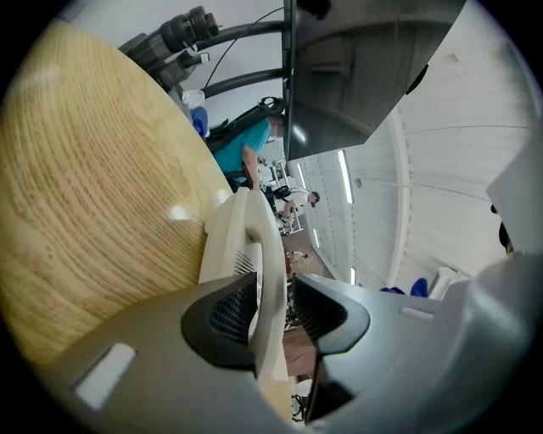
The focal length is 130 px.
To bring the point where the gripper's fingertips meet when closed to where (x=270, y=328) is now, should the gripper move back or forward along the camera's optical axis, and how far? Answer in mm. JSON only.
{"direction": "back", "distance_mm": 34}

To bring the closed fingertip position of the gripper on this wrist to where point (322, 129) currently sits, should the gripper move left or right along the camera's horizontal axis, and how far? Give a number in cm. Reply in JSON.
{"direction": "right", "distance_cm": 27.5}

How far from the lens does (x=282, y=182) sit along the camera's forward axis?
4935 millimetres

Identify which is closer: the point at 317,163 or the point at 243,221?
the point at 243,221

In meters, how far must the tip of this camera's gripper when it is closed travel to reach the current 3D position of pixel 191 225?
0.12

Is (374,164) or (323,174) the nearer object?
(374,164)

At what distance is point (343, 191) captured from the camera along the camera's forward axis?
338.2 cm

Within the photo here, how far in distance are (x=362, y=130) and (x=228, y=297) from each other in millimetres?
1083

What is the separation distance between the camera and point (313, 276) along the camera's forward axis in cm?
8.8

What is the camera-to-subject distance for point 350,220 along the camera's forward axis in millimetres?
3373

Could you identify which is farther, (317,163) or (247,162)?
(317,163)

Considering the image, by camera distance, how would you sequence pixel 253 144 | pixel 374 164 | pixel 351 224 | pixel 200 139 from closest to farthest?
pixel 200 139 → pixel 253 144 → pixel 374 164 → pixel 351 224

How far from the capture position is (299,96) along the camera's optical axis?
0.40m

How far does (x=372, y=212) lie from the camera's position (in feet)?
8.06

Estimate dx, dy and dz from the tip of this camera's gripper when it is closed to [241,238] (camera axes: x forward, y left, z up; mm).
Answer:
(9, 38, 28)

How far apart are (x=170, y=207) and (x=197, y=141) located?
0.566 ft

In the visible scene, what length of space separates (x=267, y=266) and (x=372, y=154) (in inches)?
113.51

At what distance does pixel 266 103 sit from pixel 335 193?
358.8 cm

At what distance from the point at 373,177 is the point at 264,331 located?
9.783ft

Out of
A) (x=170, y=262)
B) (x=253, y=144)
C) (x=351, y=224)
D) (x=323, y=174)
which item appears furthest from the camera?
(x=323, y=174)

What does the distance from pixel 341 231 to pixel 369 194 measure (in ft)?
6.58

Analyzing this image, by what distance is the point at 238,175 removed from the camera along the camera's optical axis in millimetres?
968

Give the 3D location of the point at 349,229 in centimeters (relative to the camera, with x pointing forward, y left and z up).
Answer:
(350.2, -231.5, -51.8)

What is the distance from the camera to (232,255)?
0.11 m

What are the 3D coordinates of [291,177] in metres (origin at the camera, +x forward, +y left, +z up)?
(5.169, -0.758, 1.441)

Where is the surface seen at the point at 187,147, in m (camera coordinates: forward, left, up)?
(0.173, 0.140, 0.105)

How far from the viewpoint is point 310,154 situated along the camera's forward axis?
879 mm
